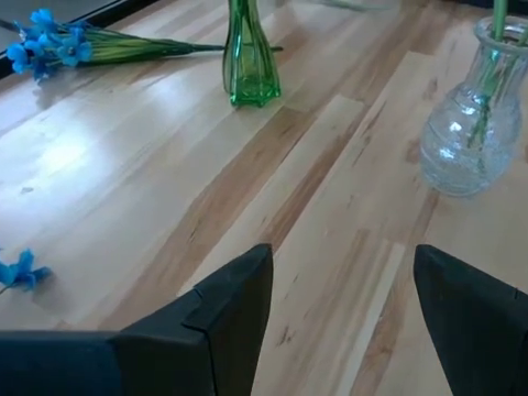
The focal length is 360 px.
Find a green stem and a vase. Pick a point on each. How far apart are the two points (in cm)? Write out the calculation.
Green stem: pixel (7, 287), depth ≈ 24.8 cm
Vase: pixel (471, 132), depth ≈ 27.0 cm
Difference in the image plane ≈ 35.3 cm
Depth difference = 27.0 - 24.8 = 2.2 cm
Straight-line distance = √(difference in the image plane² + depth difference²) = √(35.3² + 2.2²) = 35.4 cm
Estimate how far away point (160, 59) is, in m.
0.46
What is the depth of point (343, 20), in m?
0.55
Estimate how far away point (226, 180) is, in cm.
32.5
